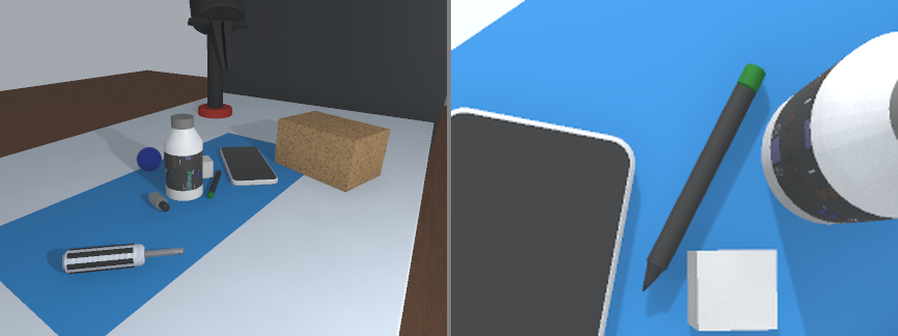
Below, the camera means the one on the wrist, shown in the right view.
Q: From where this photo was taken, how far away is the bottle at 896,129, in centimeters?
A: 20.7
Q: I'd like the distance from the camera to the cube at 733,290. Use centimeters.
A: 27.2
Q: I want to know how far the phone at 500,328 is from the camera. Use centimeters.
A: 28.0
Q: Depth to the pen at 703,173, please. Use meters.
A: 0.293
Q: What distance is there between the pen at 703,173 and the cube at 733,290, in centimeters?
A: 4.6
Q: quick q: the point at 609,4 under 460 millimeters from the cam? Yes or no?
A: Yes
